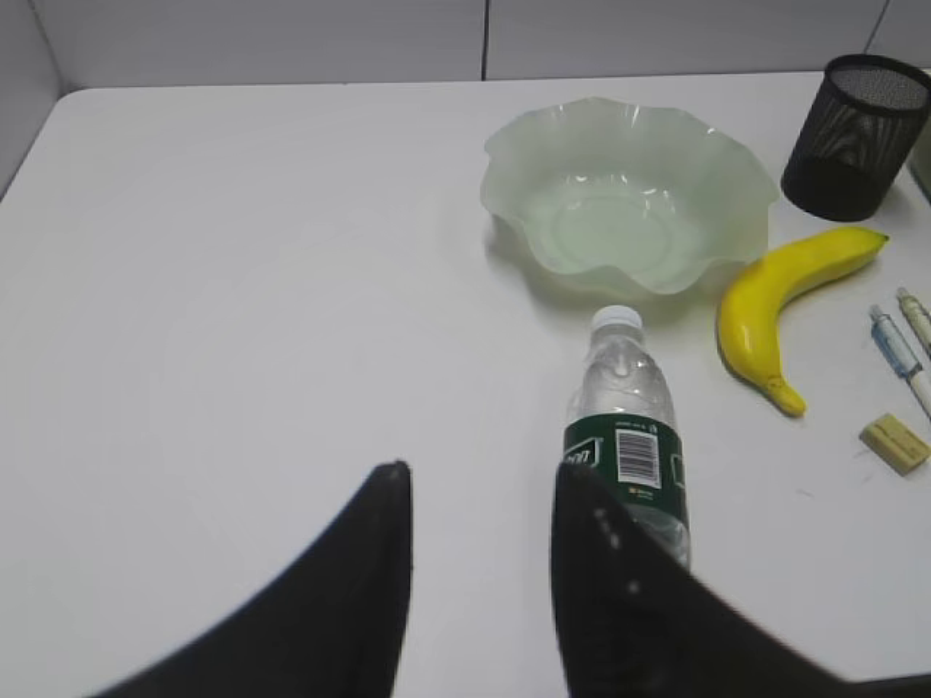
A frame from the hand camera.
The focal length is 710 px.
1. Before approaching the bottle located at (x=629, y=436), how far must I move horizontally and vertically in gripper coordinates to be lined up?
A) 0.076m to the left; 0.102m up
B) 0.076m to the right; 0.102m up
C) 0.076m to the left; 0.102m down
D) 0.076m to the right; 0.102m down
D) 0.076m to the right; 0.102m down
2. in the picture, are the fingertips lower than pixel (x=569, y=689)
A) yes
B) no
B) no
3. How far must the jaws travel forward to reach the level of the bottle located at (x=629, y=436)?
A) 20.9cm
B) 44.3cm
A) 20.9cm
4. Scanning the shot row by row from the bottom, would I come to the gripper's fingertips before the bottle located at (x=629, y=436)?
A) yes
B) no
A) yes
